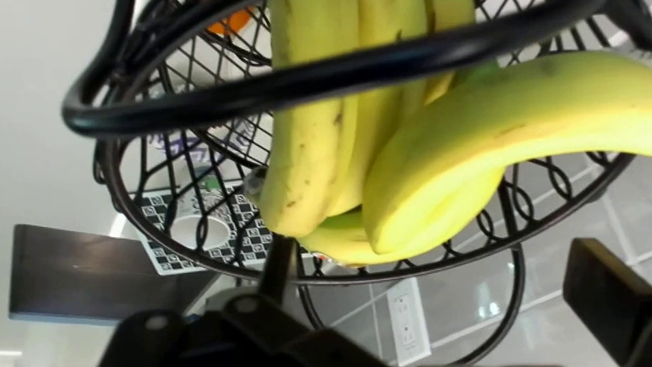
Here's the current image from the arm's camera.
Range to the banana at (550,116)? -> 0.176 meters
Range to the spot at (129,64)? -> 0.169 meters
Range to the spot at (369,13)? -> 0.200 meters
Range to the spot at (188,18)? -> 0.155 meters
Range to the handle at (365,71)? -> 0.087 meters
